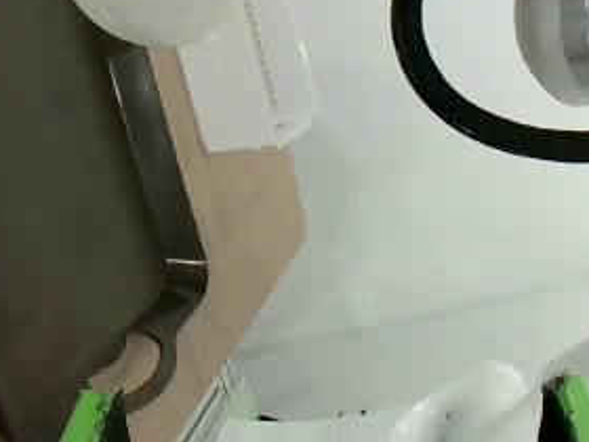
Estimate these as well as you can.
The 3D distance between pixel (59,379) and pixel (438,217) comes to 58.4 inches.
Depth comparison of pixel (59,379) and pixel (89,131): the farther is pixel (89,131).
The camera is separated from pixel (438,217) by 71.9 inches.
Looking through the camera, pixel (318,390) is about 80.4 inches away.
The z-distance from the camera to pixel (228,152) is 31.4 inches.
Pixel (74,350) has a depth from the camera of 17.9 inches.
